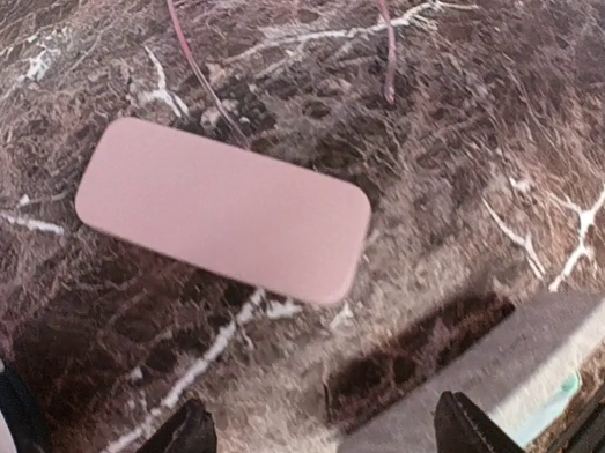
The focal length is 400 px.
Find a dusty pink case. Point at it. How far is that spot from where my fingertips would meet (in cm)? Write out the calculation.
Where the fingertips would meet: pixel (327, 417), depth ≈ 9.2 cm
Dusty pink case: pixel (256, 220), depth ≈ 20.6 cm
Ahead = object depth - fingertip depth = 20.6 - 9.2 = 11.4 cm
Right of the fingertips ≈ -3.4 cm
Down from the fingertips ≈ -4.7 cm
Distance = sqrt(ahead^2 + right^2 + down^2) = sqrt(11.4^2 + (-3.4)^2 + (-4.7)^2) = 12.8 cm
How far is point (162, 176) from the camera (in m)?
0.206
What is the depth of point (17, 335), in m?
0.198
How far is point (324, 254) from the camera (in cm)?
20.6
